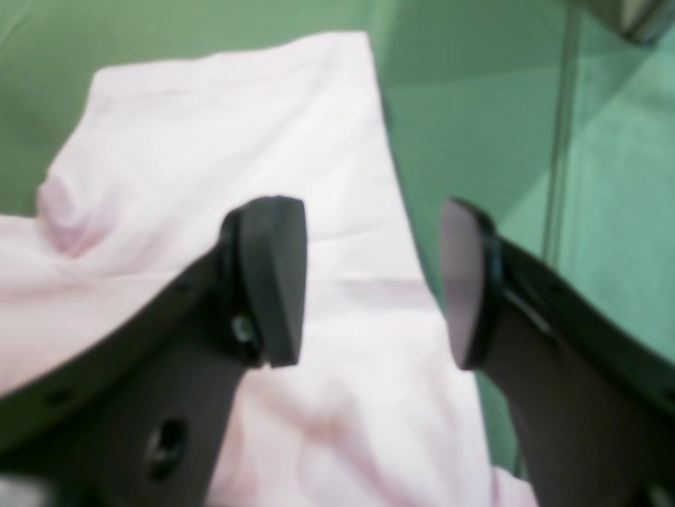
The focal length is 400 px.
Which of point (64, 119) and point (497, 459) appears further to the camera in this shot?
point (64, 119)

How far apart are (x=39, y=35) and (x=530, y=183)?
352 mm

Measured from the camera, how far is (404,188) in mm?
238

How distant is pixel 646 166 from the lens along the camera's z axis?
0.24 meters

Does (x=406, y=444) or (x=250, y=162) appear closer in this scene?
(x=406, y=444)

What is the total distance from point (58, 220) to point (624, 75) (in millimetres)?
376

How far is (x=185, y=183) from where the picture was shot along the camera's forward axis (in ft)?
0.81

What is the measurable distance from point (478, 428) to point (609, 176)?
17.3 cm

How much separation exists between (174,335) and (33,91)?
0.980 feet

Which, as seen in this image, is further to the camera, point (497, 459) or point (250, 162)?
point (250, 162)

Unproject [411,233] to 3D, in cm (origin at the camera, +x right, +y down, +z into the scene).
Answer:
(4.3, -1.1, 22.6)

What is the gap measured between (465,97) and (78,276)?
0.26 m

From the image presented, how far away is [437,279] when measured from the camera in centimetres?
21.5

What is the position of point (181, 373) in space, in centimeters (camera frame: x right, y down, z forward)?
(-2.7, 2.1, 7.3)

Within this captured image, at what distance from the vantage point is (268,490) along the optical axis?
7.18 inches

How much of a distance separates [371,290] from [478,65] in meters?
0.18

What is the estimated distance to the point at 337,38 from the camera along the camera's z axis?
0.29 m

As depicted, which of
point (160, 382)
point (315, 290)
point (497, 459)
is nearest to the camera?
point (160, 382)

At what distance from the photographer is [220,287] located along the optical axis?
0.09 meters

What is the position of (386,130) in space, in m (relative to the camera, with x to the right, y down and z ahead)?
(0.032, -0.078, 0.255)

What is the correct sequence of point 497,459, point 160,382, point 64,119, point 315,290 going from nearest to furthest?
point 160,382
point 497,459
point 315,290
point 64,119

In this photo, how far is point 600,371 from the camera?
0.06 metres

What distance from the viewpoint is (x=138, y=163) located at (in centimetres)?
25.6
